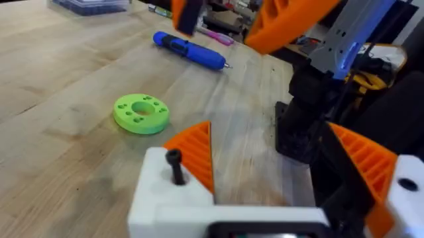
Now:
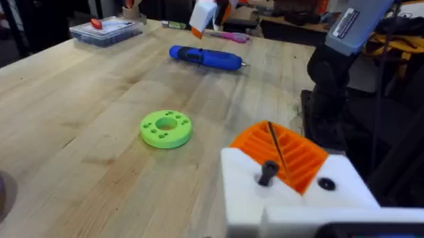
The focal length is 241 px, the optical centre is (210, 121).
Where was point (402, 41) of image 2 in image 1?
[362, 76]
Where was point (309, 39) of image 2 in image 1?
[286, 57]
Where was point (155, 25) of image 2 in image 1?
[141, 6]
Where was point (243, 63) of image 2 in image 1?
[226, 64]
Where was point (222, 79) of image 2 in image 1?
[204, 75]
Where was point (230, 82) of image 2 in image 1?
[211, 80]
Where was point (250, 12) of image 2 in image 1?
[236, 18]
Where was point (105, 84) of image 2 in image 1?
[78, 54]
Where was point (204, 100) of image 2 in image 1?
[183, 93]
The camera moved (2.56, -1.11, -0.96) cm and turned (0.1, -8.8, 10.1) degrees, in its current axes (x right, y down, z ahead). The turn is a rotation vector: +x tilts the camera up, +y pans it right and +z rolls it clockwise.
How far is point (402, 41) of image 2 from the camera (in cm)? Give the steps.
Match in image 1: (362, 76)
Lens distortion: small
Without the rotation = (362, 76) rotated by (-0.1, 8.8, -10.1) degrees = (407, 39)
Parallax in x = 407 − 402 = 5 px, too small to triangulate
Depth by eye ≈ 137.2 cm
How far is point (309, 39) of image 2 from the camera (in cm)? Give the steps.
Match in image 1: (286, 57)
Lens distortion: small
Without the rotation = (286, 57) rotated by (-0.1, 8.8, -10.1) degrees = (315, 37)
Parallax in x = 315 − 309 = 6 px, too small to triangulate
Depth by eye ≈ 158.0 cm
